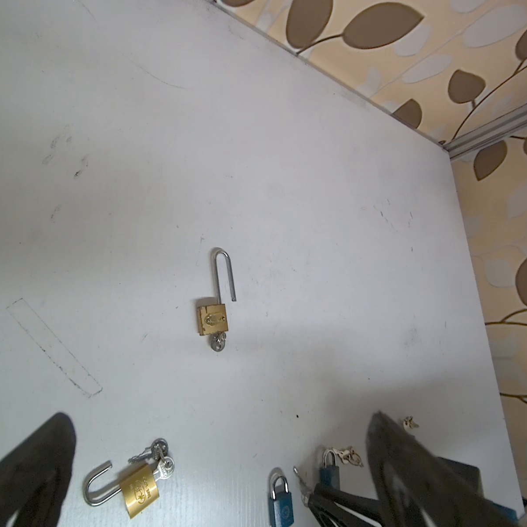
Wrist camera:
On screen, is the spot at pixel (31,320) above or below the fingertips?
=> above
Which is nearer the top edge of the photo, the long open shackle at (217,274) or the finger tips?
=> the long open shackle at (217,274)
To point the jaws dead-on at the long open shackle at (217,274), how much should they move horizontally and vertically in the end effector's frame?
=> left 0.1cm, down 6.0cm
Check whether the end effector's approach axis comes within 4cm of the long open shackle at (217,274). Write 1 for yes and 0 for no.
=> 0
